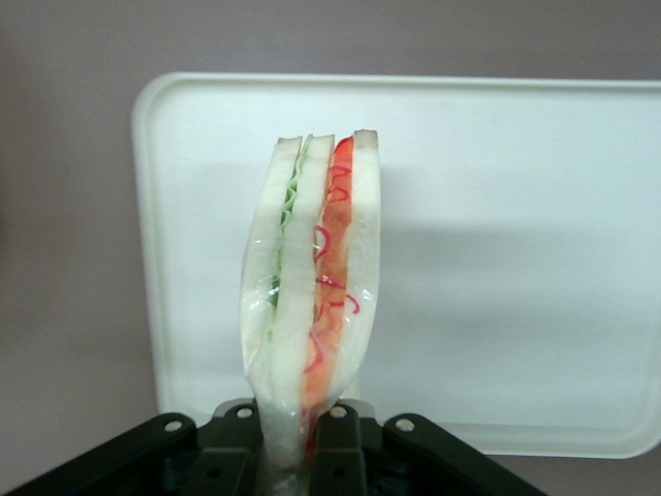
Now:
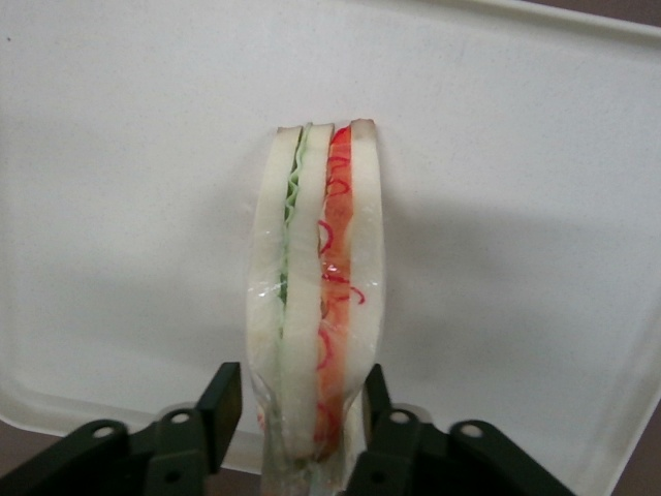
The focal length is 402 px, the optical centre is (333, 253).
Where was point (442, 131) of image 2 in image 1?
[497, 170]
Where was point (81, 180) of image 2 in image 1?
[239, 246]
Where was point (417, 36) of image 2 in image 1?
[470, 111]
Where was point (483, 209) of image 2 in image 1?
[535, 219]
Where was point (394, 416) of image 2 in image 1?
on the gripper
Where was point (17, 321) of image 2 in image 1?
[194, 359]
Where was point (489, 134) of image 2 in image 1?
[530, 167]
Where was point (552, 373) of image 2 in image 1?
[607, 333]
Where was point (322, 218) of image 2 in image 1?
moved
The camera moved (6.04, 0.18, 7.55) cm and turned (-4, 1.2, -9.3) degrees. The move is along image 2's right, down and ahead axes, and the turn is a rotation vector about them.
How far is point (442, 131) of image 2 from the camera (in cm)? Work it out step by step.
In image 1: (497, 170)
Lens distortion: small
Corrected for the turn = (497, 170) rotated by (4, -1.2, 9.3) degrees = (503, 169)
Shift in x = 503 - 442 = 61 px
Pixels from centre = 503 - 333 = 170 px
Depth = (focal length · move right - pixels from centre · move ahead) / shift = (402 · 6.04 - 170 · 7.55) / 61 = (2428.08 - 1283.5) / 61 = 1144.58 / 61 = 18.8 cm
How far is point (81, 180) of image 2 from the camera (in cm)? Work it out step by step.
In image 1: (239, 246)
Lens distortion: small
Corrected for the turn = (239, 246) rotated by (4, -1.2, 9.3) degrees = (234, 202)
Shift in x = 234 - 81 = 153 px
Pixels from centre = 234 - 333 = -99 px
Depth = (focal length · move right - pixels from centre · move ahead) / shift = (402 · 6.04 - (-99) · 7.55) / 153 = (2428.08 - (-747.45)) / 153 = 3175.53 / 153 = 20.8 cm
